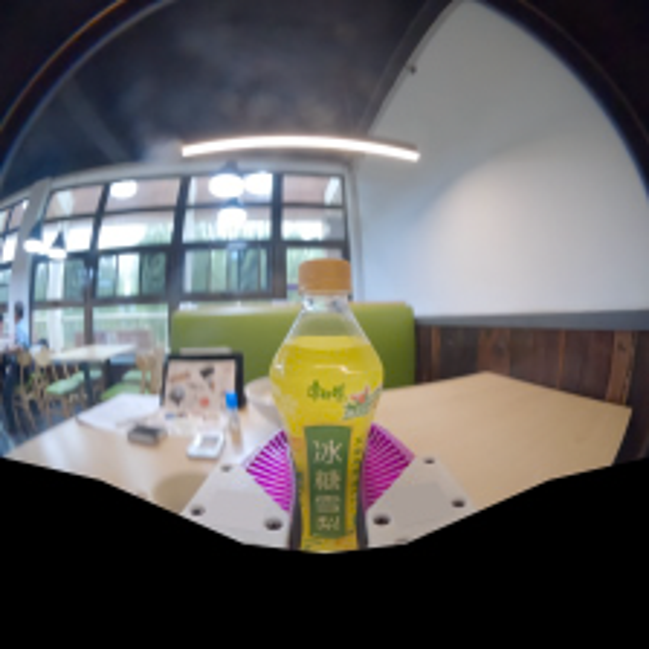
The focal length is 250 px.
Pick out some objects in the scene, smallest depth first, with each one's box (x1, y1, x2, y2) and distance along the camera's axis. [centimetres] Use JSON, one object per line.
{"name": "small dark box", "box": [127, 426, 165, 446], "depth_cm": 36.9}
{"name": "white bowl", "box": [243, 377, 281, 426], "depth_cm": 49.9}
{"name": "black framed picture board", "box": [162, 351, 246, 417], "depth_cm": 63.0}
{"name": "linear ceiling light", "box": [183, 136, 420, 162], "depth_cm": 92.6}
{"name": "green bench seat", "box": [171, 301, 414, 388], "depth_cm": 123.8}

